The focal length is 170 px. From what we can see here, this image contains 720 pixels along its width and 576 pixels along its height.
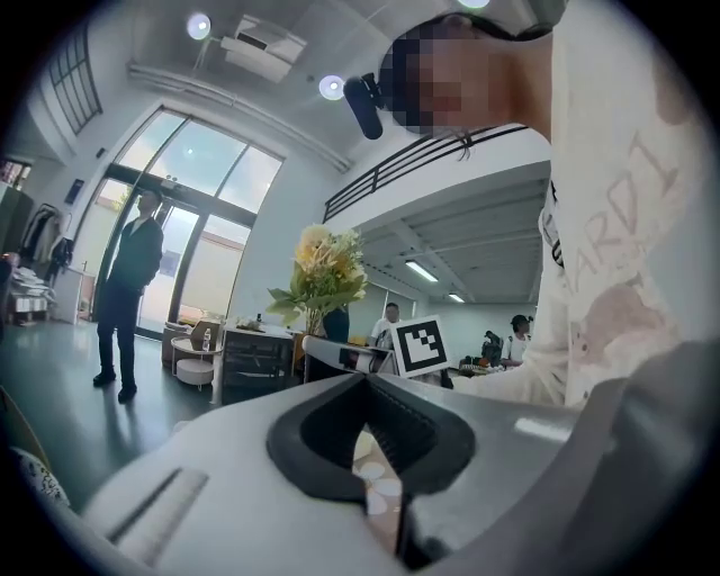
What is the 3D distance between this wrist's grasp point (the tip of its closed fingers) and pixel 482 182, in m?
1.76

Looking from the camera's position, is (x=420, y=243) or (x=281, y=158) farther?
(x=281, y=158)

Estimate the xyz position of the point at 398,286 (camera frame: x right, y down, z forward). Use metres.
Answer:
(1.150, -0.122, 5.285)

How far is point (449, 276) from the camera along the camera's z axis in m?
3.64

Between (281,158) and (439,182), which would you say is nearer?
(439,182)

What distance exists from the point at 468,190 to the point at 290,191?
3322mm

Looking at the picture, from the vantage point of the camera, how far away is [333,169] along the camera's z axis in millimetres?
3734

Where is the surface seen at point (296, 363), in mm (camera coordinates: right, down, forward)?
(-1114, 1248, 2629)

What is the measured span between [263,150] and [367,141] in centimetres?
232.5

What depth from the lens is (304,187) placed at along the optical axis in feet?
10.85

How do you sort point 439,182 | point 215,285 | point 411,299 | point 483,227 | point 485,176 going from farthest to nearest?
point 411,299
point 215,285
point 483,227
point 439,182
point 485,176

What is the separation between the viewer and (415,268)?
305.4 centimetres

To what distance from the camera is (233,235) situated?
2.68 m

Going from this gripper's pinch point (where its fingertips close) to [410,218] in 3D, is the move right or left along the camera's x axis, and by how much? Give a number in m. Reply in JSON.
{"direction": "right", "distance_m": 0.666}

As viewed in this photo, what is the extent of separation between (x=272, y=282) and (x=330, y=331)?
6.485ft

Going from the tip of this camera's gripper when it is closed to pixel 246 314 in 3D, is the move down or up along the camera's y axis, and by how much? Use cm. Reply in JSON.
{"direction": "down", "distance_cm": 37.5}

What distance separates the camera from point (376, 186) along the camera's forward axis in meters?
2.43

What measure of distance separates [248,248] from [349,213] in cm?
192.9

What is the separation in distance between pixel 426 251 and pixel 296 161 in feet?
11.44

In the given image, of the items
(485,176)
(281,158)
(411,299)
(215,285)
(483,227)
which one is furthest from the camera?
(411,299)

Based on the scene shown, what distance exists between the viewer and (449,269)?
11.482ft

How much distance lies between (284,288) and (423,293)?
467.8 cm

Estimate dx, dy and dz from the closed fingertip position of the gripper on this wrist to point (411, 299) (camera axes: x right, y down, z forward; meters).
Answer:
(1.691, 0.284, 5.667)

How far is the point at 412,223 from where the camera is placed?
7.675ft

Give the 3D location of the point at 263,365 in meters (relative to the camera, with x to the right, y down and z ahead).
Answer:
(-1.050, 0.800, 1.576)

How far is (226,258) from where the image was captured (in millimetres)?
2608

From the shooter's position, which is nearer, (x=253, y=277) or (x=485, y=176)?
(x=485, y=176)
